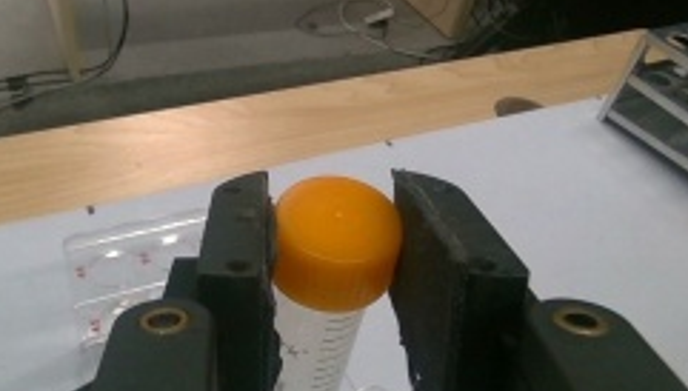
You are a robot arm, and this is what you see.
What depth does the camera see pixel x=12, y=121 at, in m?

1.371

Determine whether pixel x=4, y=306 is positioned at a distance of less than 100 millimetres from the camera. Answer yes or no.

No

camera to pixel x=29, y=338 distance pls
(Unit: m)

0.269

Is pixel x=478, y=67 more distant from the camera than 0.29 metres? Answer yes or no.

Yes

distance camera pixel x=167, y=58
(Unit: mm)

1669

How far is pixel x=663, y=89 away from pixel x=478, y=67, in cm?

15.5

